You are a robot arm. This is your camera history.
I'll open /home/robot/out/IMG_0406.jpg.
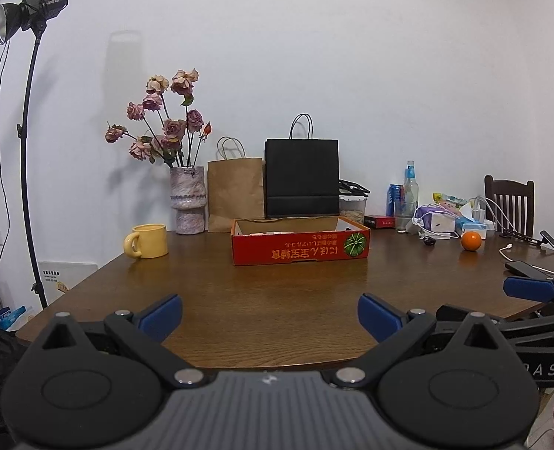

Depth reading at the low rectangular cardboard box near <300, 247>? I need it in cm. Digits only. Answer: 62.1
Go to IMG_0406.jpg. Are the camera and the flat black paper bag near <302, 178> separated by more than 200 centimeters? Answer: No.
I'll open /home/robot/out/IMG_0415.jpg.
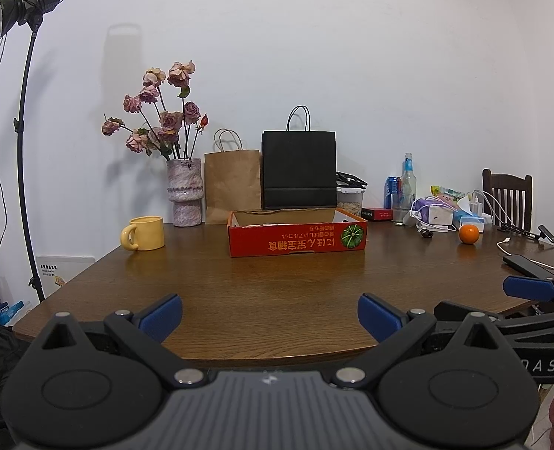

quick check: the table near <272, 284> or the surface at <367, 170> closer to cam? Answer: table near <272, 284>
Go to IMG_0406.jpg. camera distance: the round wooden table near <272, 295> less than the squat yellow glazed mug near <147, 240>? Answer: Yes.
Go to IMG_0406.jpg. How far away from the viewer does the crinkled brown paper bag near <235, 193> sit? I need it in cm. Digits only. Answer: 97.7
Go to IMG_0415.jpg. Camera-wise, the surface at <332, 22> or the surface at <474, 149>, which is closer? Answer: surface at <332, 22>
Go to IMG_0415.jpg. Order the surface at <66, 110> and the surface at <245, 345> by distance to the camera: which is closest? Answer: surface at <245, 345>
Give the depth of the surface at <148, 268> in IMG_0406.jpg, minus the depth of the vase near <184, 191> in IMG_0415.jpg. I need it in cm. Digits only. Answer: -31.3
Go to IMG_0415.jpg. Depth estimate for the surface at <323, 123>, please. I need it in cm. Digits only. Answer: 101.1
